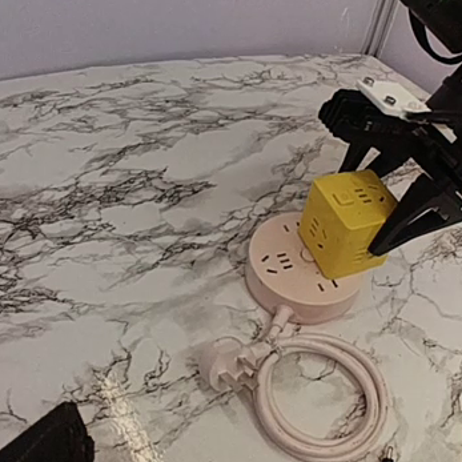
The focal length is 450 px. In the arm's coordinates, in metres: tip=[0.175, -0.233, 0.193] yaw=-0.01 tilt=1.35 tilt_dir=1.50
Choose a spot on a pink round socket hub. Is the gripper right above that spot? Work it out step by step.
Pink round socket hub: at (282, 274)
Going straight down, the gripper lands: below the picture
Offset right in the picture ≈ 0.044 m
Offset up in the picture ≈ 0.200 m
Picture right, in the arm's axes = (cos(yaw), sin(yaw)) = (cos(-0.01), sin(-0.01)) = (1.000, -0.010)
Picture up, in the arm's axes = (-sin(yaw), cos(yaw)) = (0.010, 1.000)
Move = offset right × picture right + offset up × picture up = 0.044 × (1.000, -0.010) + 0.200 × (0.010, 1.000) = (0.046, 0.200) m
New position = tip + move = (0.175, -0.233) + (0.046, 0.200) = (0.221, -0.033) m
Distance to move = √(0.046² + 0.200²) = 0.205 m
Lined up (within 0.02 m)? 0.205 ≥ 0.02, so no
